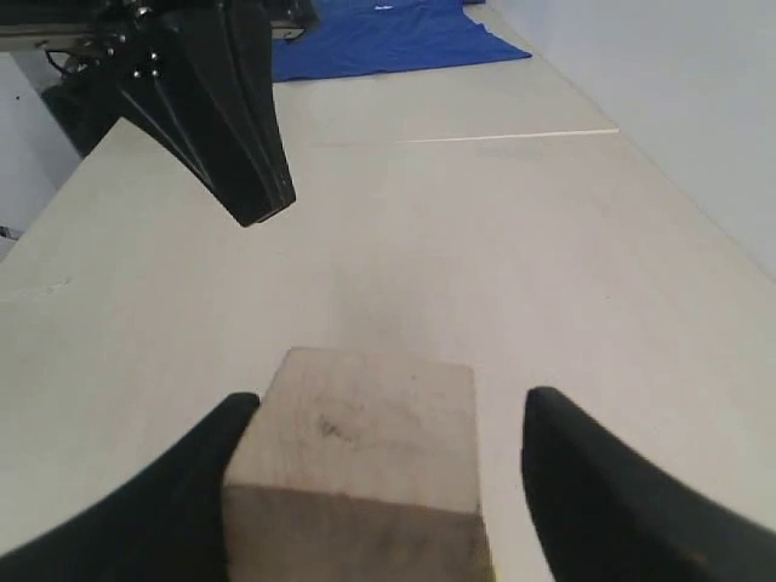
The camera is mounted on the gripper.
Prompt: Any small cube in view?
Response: yes

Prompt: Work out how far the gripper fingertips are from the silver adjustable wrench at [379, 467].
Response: I don't see a silver adjustable wrench.

